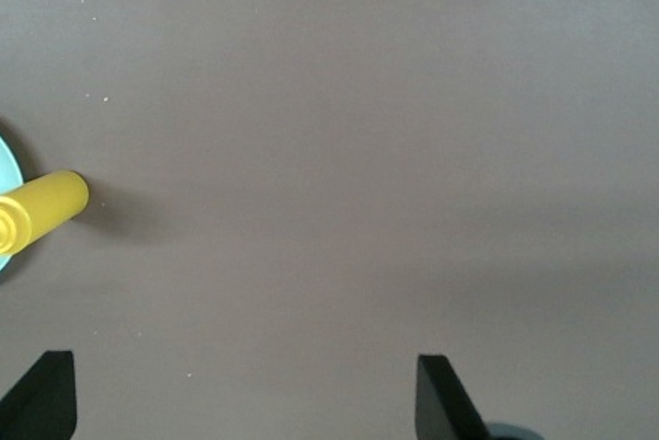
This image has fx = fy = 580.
| forward TCP travel left to the bottle | 277 millimetres |
| the bottle offset left or right of the fingertips | left 193 millimetres |
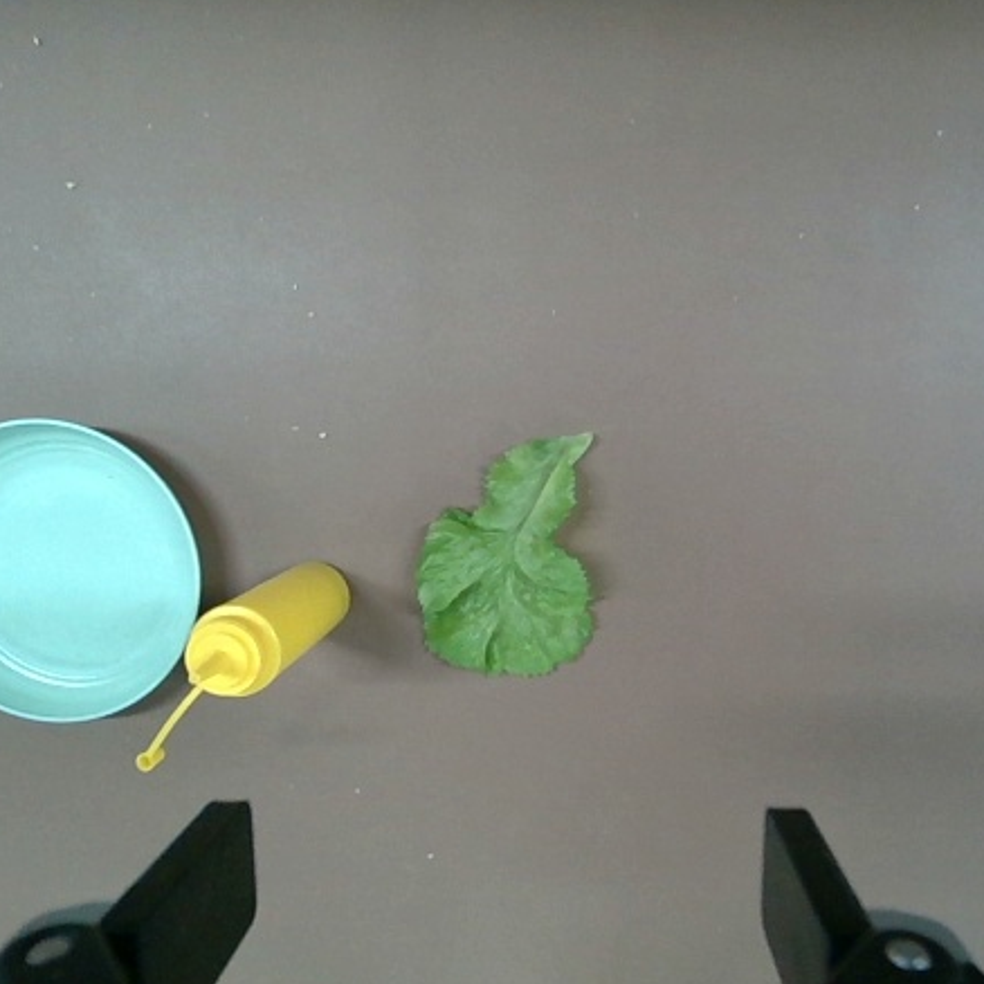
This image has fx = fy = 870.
| forward TCP travel left to the green lettuce leaf | 394 millimetres |
| the yellow squeeze bottle offset left or right of the fingertips | left 145 millimetres |
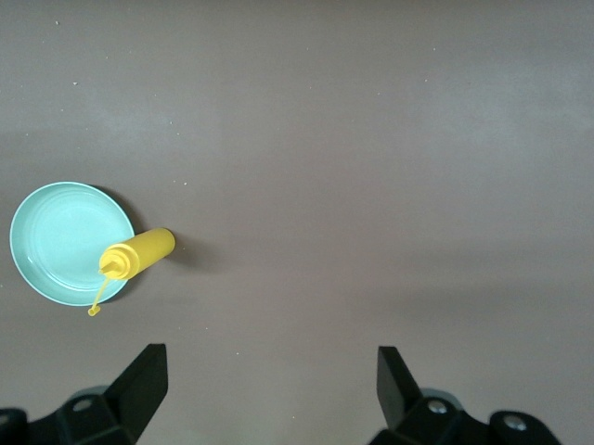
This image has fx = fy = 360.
| forward TCP travel left to the bottle | 272 millimetres |
| the bottle offset left or right of the fingertips | left 194 millimetres |
